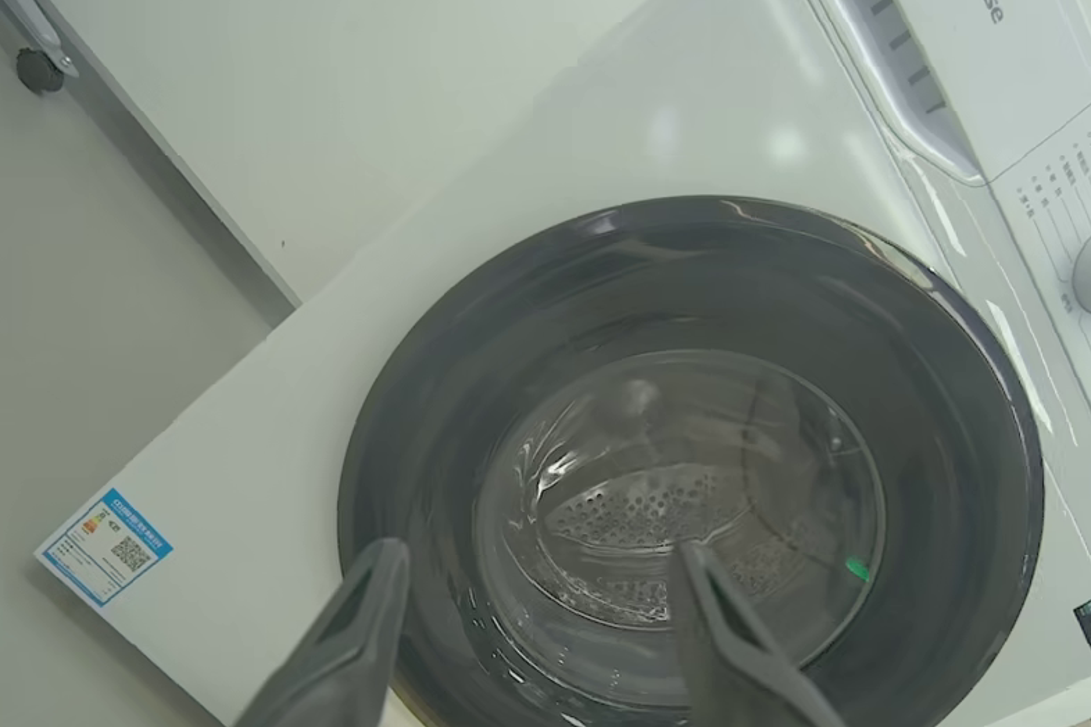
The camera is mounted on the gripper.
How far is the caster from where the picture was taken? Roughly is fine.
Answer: roughly 39 inches
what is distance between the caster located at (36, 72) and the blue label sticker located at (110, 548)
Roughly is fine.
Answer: roughly 35 inches
